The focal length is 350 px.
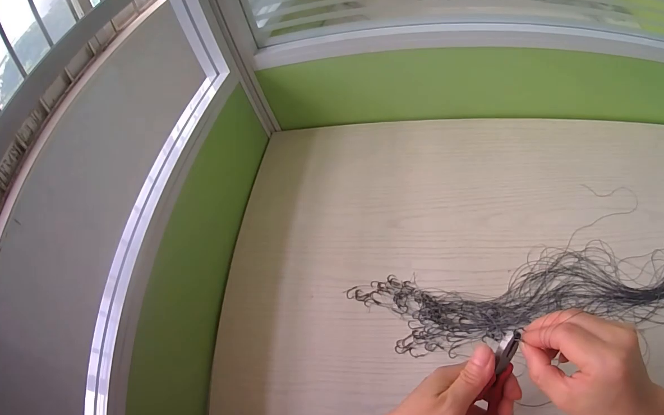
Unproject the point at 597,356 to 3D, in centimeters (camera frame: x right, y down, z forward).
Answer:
(14.0, 8.5, 13.5)

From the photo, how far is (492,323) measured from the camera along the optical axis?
30.2cm

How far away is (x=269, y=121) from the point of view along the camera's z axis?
53.5 cm

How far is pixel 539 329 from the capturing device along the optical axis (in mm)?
180

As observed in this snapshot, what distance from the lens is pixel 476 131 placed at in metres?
0.435

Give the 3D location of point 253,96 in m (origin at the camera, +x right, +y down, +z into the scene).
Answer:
(-0.123, -0.159, 0.485)

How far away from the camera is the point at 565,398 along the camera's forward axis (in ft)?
0.502

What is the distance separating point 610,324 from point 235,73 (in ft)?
1.614

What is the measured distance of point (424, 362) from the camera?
31.1cm

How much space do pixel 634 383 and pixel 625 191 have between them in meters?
0.306

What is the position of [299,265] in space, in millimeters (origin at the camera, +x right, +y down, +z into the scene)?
(-41, 69, 414)

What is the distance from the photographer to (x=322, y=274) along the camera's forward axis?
0.397 meters

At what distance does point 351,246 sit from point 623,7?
0.896 meters

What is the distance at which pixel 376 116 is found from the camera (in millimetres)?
488

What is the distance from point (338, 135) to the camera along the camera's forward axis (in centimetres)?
50.5
